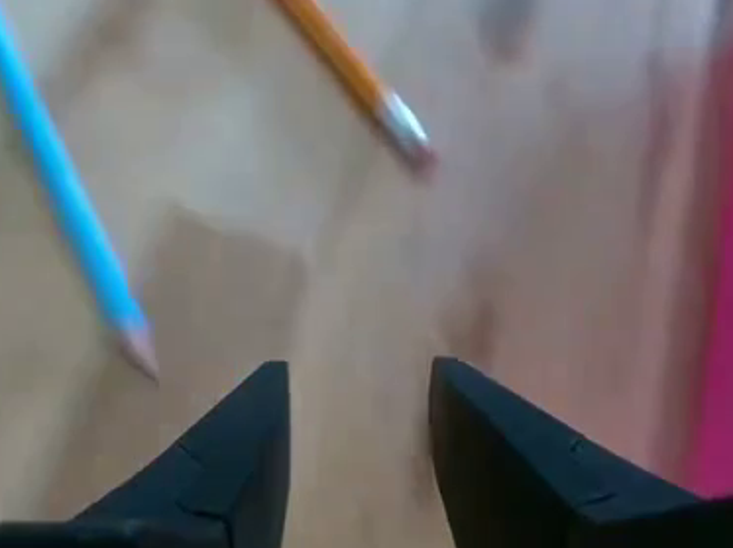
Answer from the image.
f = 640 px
From this vantage point, how far off is the orange pencil at 311,36? Give it in metres. Leave out the unit. 0.188
Determine the left-right offset of the orange pencil at 311,36 from the fingertips. Give it in metres. Leave out the unit. Positive means right. -0.007
For this image, determine the depth of the blue pencil at 36,144. Give it in metres. Leave out the unit. 0.164
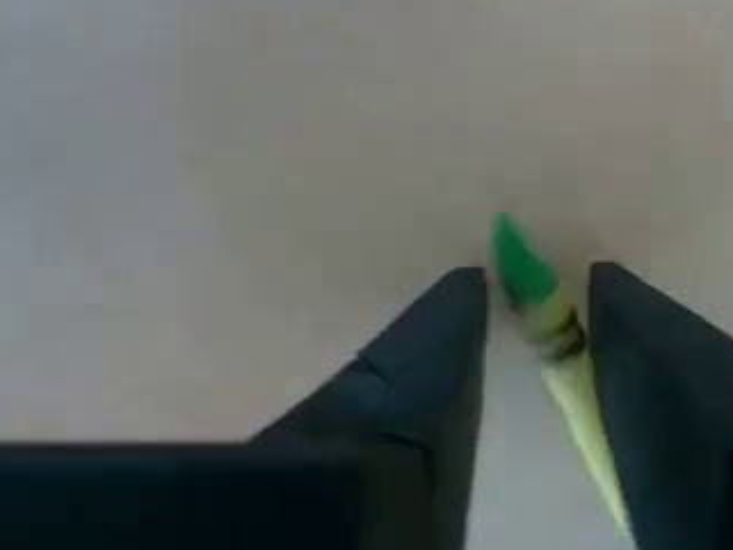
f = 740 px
From this vantage point, how far off is the green crayon at 530,286? Give it in metres. Leave out the unit. 0.101
Determine the left-right offset of the green crayon at 530,286 from the fingertips. Give it in metres. Leave out the unit. Use signs: + is right. -0.002
